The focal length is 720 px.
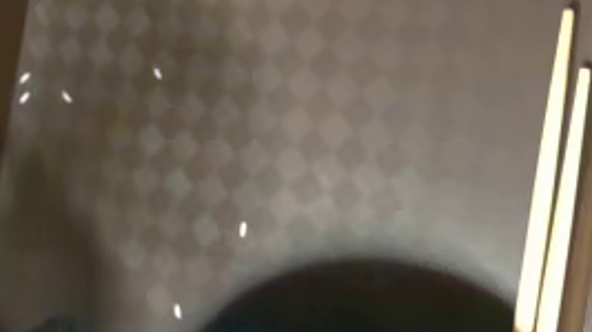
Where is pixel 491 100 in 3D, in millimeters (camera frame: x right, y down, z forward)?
(77, -26, 276)

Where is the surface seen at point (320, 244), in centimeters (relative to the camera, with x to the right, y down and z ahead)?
(1.1, 3.3, 30.6)

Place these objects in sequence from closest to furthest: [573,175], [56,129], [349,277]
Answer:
[573,175] < [349,277] < [56,129]

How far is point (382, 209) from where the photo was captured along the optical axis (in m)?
0.295

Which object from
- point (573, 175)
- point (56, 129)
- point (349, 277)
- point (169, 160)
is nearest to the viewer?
point (573, 175)

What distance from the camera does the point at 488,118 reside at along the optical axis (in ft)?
0.905

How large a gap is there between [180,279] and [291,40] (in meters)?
0.117

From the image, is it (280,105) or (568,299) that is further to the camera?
(280,105)

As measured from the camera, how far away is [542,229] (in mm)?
266

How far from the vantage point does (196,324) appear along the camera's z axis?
1.086ft

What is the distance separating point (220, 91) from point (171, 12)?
4.5cm

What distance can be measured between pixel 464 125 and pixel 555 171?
1.57 inches

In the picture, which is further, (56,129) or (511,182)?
(56,129)

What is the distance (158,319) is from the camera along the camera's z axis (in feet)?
1.111

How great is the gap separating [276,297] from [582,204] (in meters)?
0.133

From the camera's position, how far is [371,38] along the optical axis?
296 millimetres

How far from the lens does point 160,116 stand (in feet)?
1.109

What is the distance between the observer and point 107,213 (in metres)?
0.350

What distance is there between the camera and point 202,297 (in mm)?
329

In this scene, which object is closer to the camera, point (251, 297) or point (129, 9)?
point (251, 297)

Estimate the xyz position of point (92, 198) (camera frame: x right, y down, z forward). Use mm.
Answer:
(-94, 14, 354)

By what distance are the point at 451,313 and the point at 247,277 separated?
9.0cm

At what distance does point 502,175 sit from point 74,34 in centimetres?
21.5
